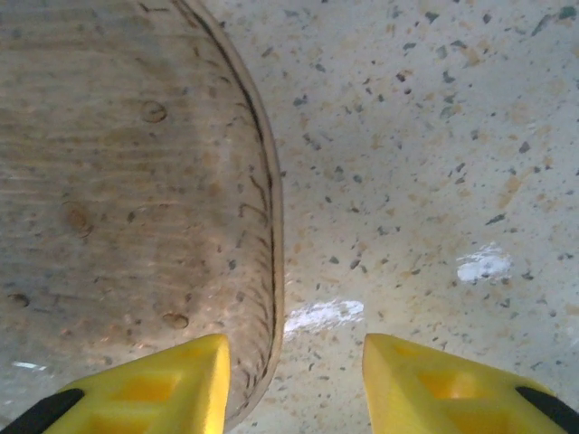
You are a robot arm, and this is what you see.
[request] Which lies at the greater depth: the spot at (442, 387) or the spot at (273, 142)?
[reply] the spot at (273, 142)
[request] From the camera's point of view, is the spot at (562, 73) or the brown plate at (118, 182) farther away?
[reply] the brown plate at (118, 182)
[request] Which sits further from the lens, the spot at (189, 38) or the spot at (226, 287)?
[reply] the spot at (226, 287)
[request] Which of the spot at (77, 333) and the spot at (240, 137) is the camera farther from?
[reply] the spot at (77, 333)
